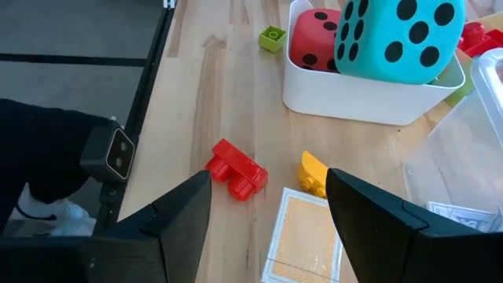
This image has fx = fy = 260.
Prompt: On a mirror-reversed display of this view, which side of the red block @ 236,168 would the yellow block @ 313,174 show up on, right or left?
Response: left

Prompt: If the yellow block @ 313,174 and the red block @ 236,168 were packed into a tray keeping their left-to-right order from the photo, which end would the red block @ 236,168 go in, right or left?
Response: left

